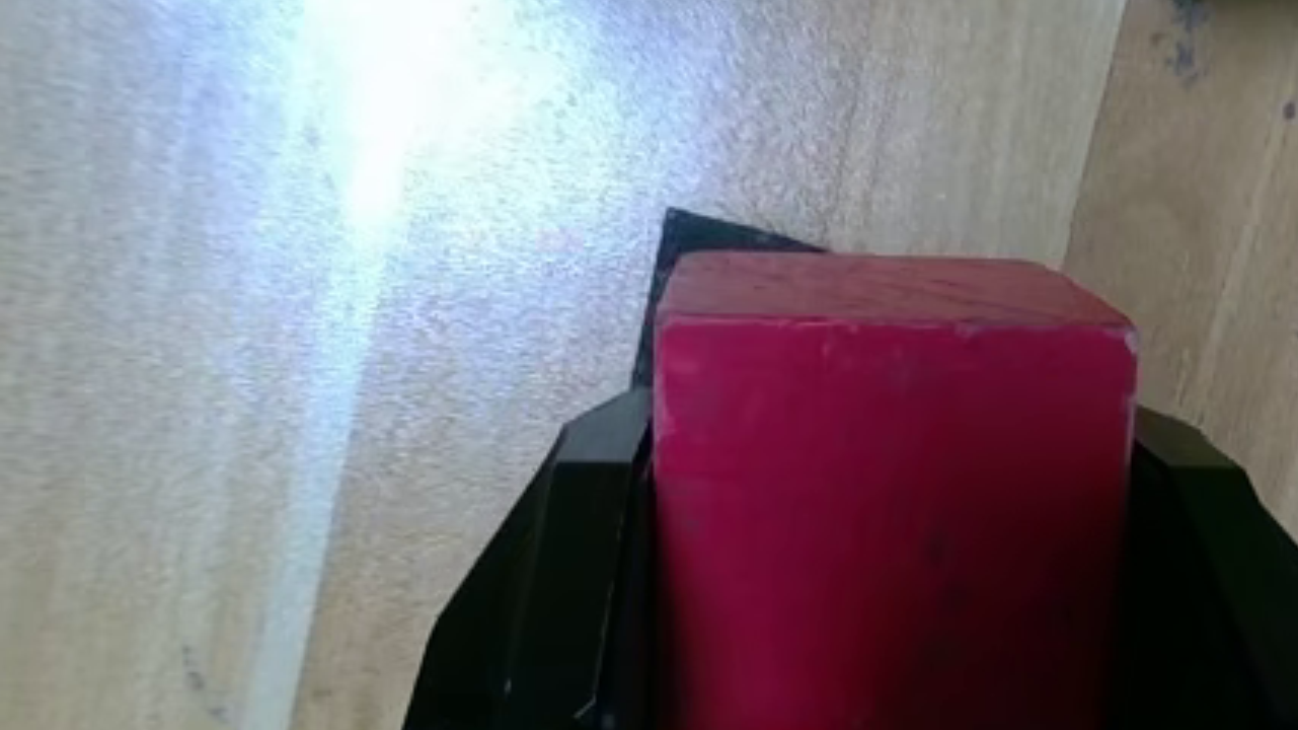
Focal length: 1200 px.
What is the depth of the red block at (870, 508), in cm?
10.6
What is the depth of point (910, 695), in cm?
11.0
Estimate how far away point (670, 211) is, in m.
0.147
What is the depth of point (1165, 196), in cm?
15.2
